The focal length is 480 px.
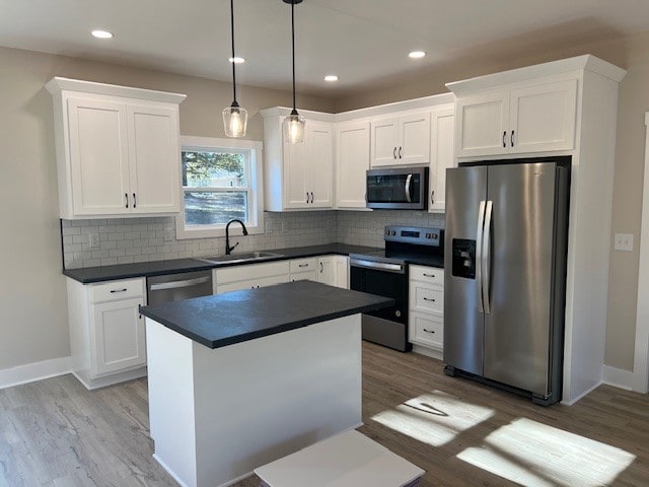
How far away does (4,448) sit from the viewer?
9.50 ft

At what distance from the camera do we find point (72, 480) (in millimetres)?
2582

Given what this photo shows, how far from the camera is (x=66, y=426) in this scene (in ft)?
10.4

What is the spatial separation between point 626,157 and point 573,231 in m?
0.81

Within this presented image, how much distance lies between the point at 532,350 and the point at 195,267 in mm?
2750

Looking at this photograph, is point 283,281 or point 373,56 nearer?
point 373,56

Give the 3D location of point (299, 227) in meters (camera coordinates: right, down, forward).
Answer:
(-0.29, -0.18, 5.61)

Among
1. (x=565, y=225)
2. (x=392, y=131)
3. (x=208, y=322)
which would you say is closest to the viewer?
(x=208, y=322)

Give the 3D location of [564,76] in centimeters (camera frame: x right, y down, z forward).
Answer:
(162, -113, 325)

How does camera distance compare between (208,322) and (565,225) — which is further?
(565,225)

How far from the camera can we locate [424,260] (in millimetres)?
4398

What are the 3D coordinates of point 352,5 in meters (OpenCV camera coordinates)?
(0.17, -1.45, 2.93)

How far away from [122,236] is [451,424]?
3117mm

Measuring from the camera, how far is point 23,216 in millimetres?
3832

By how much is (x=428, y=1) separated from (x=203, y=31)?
1.56 m

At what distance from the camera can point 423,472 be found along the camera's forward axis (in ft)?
6.80

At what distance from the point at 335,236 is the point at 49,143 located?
3223 millimetres

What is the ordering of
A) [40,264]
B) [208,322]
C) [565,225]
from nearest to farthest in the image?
[208,322] → [565,225] → [40,264]

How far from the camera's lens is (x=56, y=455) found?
9.29 feet

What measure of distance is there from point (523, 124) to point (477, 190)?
562 mm

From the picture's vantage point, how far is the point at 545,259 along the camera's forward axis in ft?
10.8

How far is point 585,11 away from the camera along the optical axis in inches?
120

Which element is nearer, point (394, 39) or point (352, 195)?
point (394, 39)
